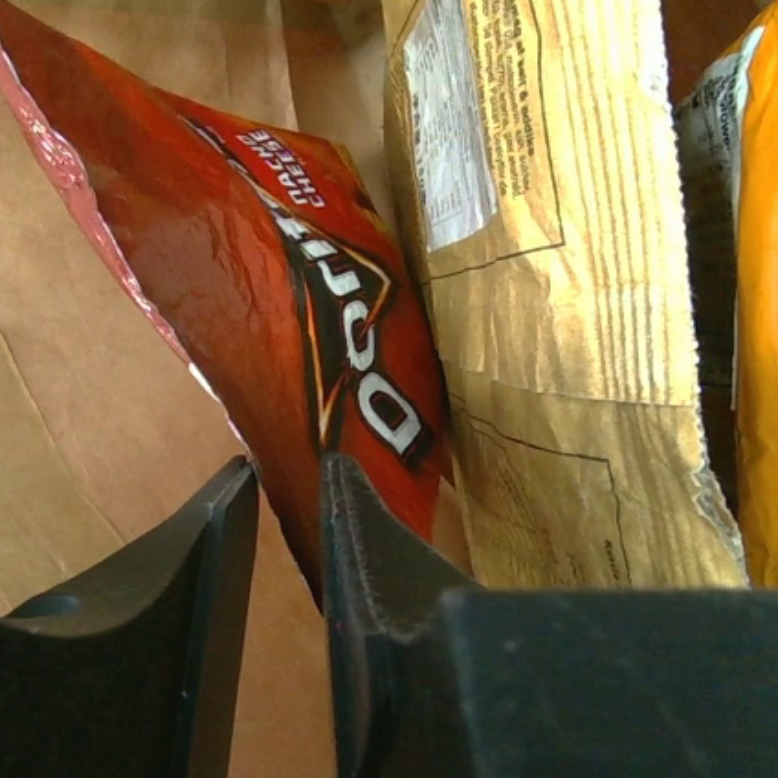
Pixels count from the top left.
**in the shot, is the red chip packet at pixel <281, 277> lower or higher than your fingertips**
Higher

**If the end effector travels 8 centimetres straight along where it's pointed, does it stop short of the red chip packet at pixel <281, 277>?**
No

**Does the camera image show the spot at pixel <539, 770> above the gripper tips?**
No

